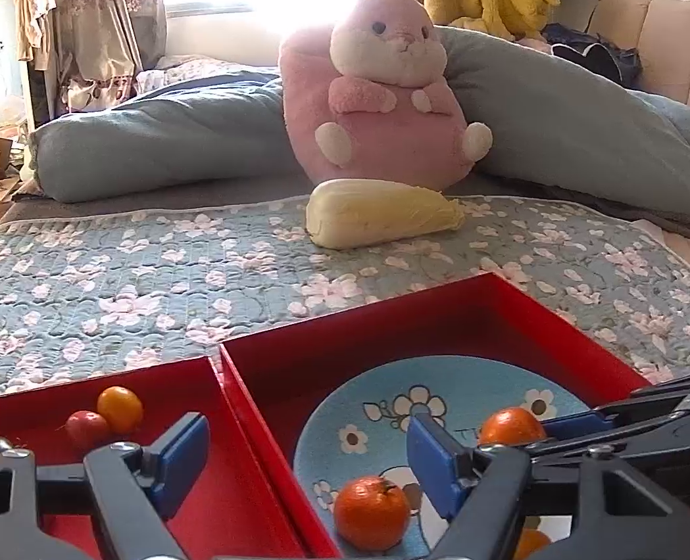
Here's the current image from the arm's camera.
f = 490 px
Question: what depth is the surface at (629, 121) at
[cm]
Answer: 77.6 cm.

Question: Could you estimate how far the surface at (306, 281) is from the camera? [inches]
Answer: The camera is 20.4 in from the surface at (306, 281).

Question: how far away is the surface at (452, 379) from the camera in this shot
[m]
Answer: Approximately 0.344 m.

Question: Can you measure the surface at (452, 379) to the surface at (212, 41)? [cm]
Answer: Straight line: 232.2 cm.

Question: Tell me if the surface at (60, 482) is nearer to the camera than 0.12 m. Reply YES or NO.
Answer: YES.

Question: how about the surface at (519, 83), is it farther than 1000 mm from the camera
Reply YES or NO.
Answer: NO.

